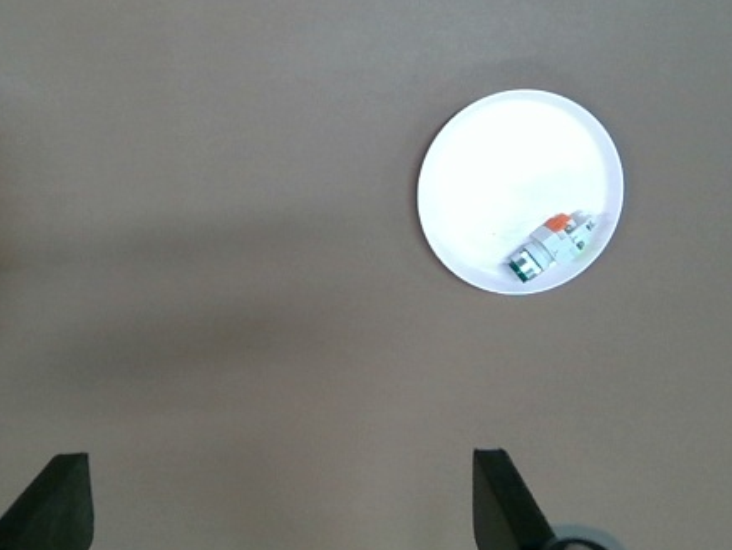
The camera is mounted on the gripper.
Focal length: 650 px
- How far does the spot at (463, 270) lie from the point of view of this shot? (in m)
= 0.606
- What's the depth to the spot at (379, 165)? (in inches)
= 23.3
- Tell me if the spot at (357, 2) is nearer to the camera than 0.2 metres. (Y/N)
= N.
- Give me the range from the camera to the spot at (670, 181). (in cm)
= 60.8
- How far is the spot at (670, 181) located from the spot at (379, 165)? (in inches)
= 10.6
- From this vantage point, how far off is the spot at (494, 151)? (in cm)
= 59.0
